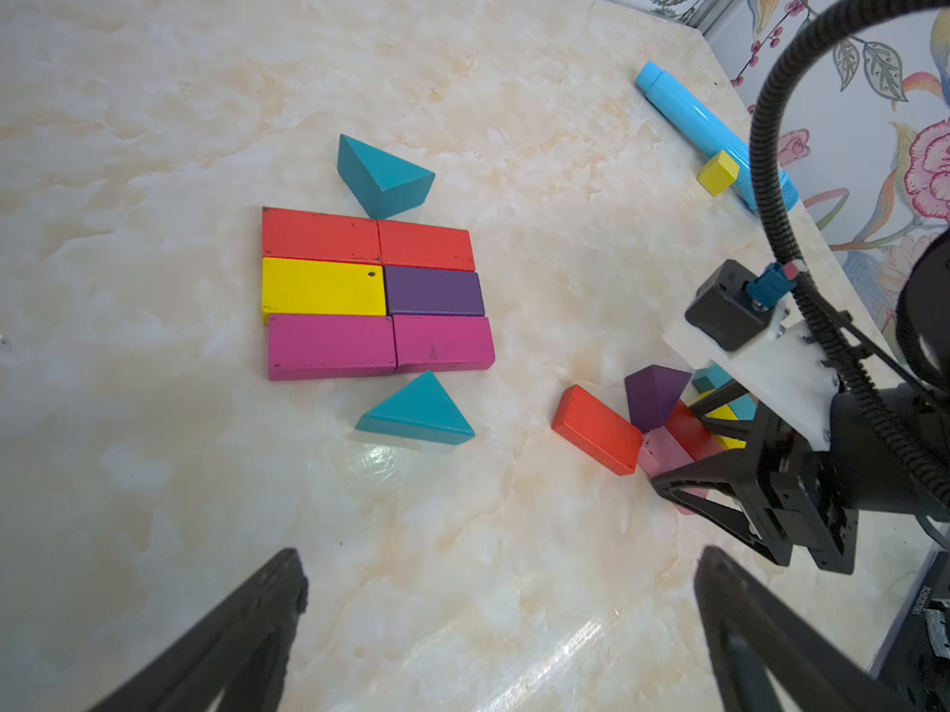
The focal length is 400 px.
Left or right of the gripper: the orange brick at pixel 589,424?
right
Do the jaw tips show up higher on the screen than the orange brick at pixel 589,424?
no
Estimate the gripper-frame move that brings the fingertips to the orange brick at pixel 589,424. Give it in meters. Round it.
right 0.06 metres; down 0.07 metres; forward 0.15 metres
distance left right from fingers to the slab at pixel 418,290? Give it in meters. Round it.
left 0.05 metres
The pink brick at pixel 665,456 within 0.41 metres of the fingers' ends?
yes
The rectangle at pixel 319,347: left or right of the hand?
left
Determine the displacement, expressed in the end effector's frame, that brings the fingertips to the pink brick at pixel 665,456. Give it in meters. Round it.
right 0.11 metres; down 0.10 metres; forward 0.15 metres
